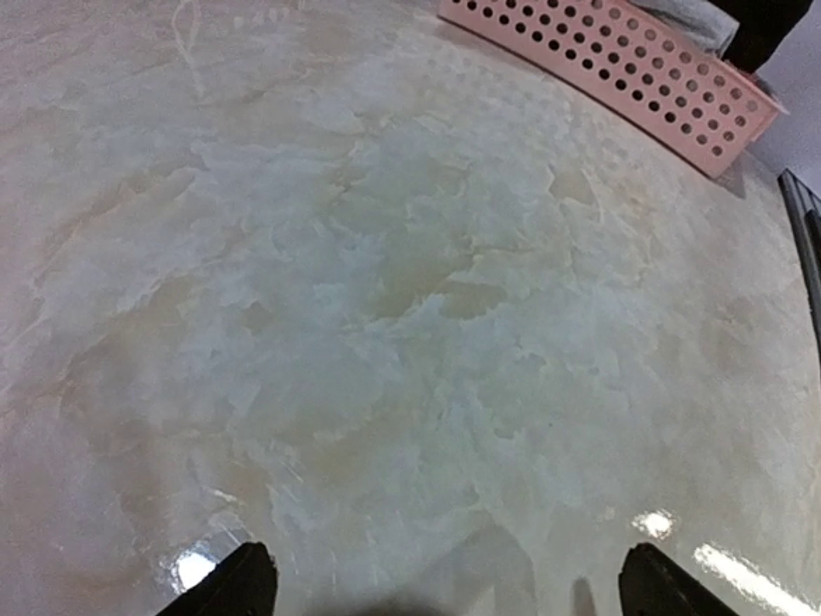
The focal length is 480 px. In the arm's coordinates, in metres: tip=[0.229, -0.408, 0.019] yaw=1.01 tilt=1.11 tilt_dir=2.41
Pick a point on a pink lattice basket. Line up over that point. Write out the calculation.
Pink lattice basket: at (606, 48)
Spot straight below the gripper: (423, 585)
Gap right in the image: about 0.112 m
Gap up in the image: about 0.329 m
Image right, in the arm's axes = (cos(yaw), sin(yaw)) = (cos(1.01), sin(1.01)) = (0.532, 0.847)
Image up, in the arm's axes = (-sin(yaw), cos(yaw)) = (-0.847, 0.532)
Move = gap right * image right + gap up * image up = 0.112 * (0.532, 0.847) + 0.329 * (-0.847, 0.532) = (-0.219, 0.270) m
Goal = tip + move = (0.229, -0.408) + (-0.219, 0.270) = (0.010, -0.138) m
Distance to move = sqrt((-0.219)^2 + 0.270^2) = 0.348 m
Lined up before the move (within 0.02 m)? 0.348 >= 0.02, so no
